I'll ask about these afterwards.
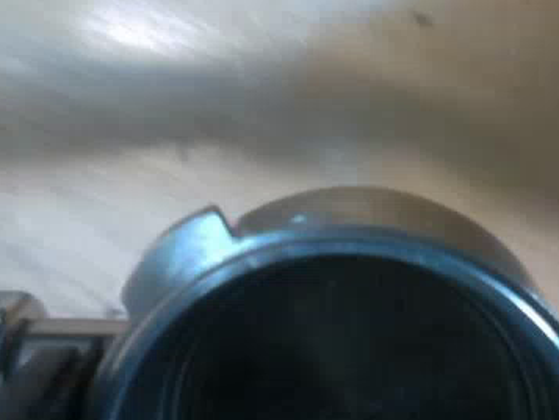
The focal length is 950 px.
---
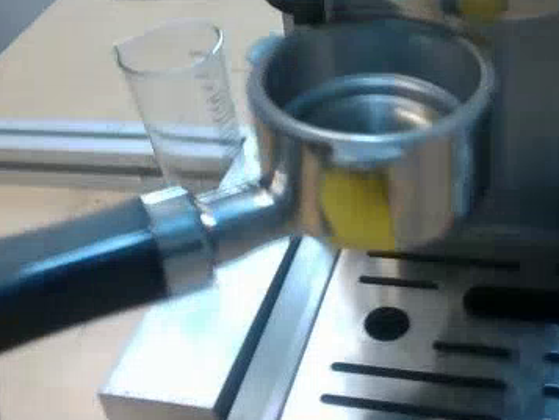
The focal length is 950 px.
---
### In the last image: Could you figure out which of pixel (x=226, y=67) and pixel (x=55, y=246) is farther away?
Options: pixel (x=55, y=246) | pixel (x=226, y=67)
pixel (x=226, y=67)

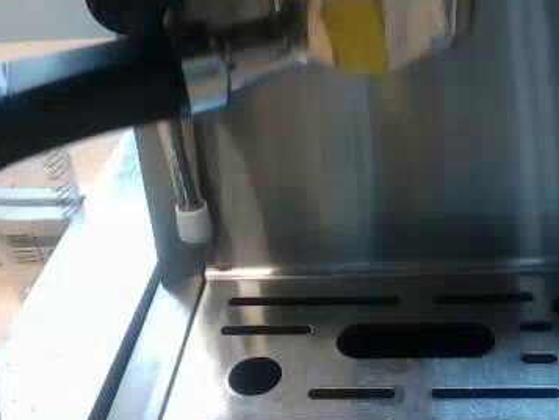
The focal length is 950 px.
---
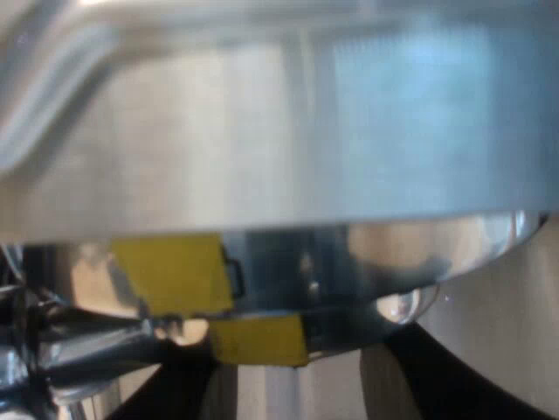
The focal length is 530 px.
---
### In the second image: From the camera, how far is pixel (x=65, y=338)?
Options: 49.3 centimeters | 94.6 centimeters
49.3 centimeters

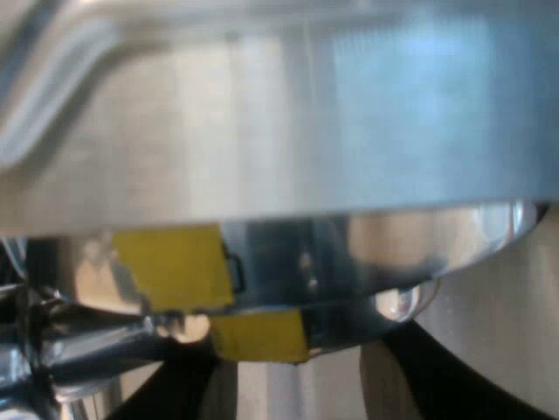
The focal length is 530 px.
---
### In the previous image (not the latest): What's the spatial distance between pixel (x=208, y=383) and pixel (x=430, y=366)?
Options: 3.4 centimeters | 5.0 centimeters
3.4 centimeters

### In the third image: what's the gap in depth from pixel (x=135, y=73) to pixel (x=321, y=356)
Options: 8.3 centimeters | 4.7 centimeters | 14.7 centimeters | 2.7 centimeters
8.3 centimeters

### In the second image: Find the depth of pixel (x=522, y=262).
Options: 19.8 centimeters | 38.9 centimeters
38.9 centimeters

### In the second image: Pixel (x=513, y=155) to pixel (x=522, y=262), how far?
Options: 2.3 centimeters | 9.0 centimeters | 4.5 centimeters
4.5 centimeters

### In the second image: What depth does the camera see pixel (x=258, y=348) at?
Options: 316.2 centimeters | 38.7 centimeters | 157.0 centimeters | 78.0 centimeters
38.7 centimeters

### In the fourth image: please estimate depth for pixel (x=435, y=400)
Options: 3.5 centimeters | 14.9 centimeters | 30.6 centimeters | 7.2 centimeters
7.2 centimeters

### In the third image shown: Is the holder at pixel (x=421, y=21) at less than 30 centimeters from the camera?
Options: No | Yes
Yes

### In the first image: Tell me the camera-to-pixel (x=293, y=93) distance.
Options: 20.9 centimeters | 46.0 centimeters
20.9 centimeters

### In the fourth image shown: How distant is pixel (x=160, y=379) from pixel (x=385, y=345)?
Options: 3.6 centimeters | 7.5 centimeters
3.6 centimeters

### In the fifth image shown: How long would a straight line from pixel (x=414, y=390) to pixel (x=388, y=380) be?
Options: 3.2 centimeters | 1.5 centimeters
1.5 centimeters

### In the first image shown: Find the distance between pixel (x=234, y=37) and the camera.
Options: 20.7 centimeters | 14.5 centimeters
20.7 centimeters

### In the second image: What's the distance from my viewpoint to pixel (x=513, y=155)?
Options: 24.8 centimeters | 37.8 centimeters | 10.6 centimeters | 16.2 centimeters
37.8 centimeters

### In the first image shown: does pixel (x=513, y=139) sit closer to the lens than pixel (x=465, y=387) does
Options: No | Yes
No

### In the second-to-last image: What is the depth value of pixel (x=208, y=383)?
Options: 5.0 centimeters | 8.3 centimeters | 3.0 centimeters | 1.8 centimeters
8.3 centimeters

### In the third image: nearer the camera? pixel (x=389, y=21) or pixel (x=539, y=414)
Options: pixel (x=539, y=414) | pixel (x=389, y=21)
pixel (x=389, y=21)

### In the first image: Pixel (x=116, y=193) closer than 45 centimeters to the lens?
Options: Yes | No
Yes

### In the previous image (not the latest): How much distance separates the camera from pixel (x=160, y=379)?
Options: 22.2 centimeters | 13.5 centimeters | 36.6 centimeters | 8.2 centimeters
8.2 centimeters

